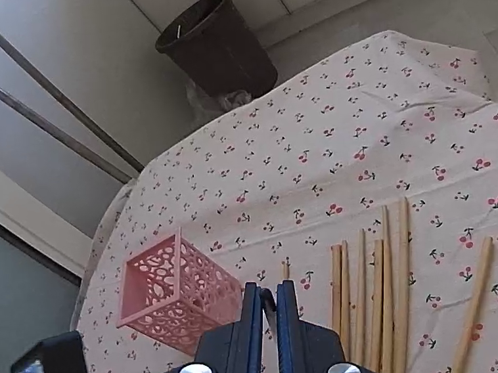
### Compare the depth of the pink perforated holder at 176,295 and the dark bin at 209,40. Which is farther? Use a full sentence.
In this photo, of the pink perforated holder at 176,295 and the dark bin at 209,40, the more distant one is the dark bin.

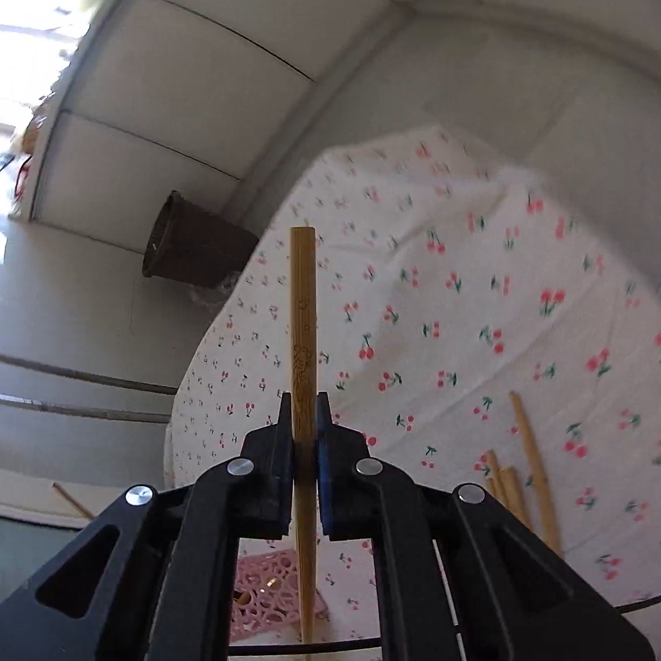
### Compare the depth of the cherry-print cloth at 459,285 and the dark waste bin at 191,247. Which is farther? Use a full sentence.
In this photo, of the cherry-print cloth at 459,285 and the dark waste bin at 191,247, the more distant one is the dark waste bin.

